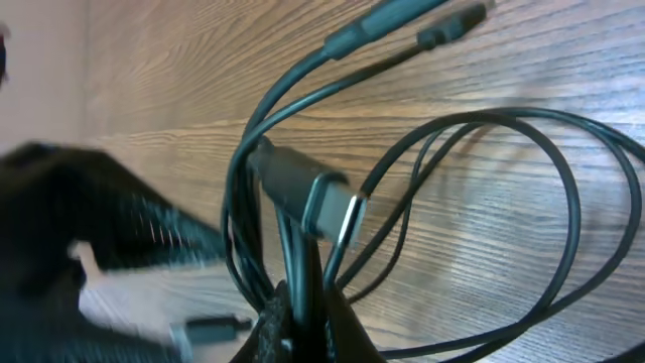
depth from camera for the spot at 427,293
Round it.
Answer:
About 22 centimeters.
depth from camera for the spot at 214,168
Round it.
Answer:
About 41 centimeters.
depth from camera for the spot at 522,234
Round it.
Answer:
About 19 centimeters.
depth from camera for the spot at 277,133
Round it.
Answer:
About 33 centimeters.
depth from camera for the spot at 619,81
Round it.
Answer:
About 16 centimeters.
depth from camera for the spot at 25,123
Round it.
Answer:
About 74 centimeters.
